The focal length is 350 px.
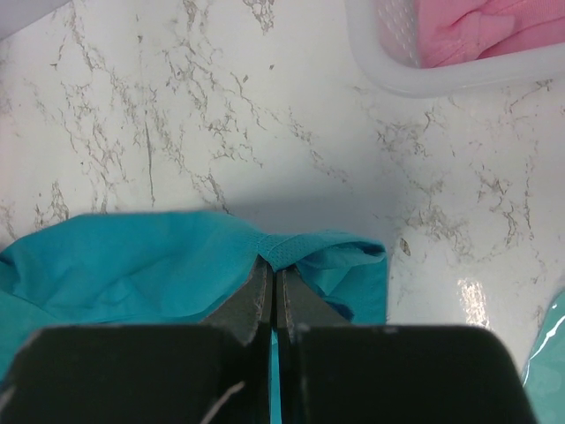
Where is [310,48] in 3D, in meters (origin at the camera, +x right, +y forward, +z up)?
(0.025, 0.293, 0.140)

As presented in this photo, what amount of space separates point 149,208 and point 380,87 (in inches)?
10.68

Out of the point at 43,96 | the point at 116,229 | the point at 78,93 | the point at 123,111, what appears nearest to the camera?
the point at 116,229

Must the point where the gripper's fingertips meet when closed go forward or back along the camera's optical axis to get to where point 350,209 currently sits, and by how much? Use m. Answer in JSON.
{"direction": "forward", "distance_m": 0.124}

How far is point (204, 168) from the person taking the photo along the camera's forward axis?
331 mm

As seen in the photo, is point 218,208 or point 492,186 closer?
point 492,186

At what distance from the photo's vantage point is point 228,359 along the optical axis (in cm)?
4.0

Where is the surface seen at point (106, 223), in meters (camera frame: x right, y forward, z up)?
(-0.182, 0.358, -0.011)

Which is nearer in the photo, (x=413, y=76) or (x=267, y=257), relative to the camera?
(x=267, y=257)

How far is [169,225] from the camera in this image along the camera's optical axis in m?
0.325

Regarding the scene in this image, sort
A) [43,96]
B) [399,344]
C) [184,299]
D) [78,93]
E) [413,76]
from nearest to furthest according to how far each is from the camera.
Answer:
[399,344]
[413,76]
[184,299]
[78,93]
[43,96]

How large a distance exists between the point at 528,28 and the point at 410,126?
0.086m

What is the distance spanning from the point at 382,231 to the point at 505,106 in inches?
4.70

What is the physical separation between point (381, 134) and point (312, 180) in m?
0.065

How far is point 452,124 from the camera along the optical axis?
246mm

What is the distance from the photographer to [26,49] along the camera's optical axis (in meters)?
0.454

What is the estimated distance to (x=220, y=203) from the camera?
322 mm

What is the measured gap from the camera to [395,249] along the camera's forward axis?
0.847 ft

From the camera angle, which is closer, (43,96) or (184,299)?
(184,299)

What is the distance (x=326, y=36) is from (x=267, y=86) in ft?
0.211

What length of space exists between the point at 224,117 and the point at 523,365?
0.300m

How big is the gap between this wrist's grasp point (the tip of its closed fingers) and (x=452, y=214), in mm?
157

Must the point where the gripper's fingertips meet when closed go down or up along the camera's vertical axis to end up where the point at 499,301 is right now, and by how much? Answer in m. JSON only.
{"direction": "down", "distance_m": 0.039}

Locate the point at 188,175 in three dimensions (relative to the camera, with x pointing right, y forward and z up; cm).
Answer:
(-9.0, 33.8, 3.7)

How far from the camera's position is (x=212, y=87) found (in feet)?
1.087

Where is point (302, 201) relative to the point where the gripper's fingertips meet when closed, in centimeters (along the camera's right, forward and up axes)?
(2.0, 14.0, 3.0)

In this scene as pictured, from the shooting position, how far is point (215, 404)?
0.035m
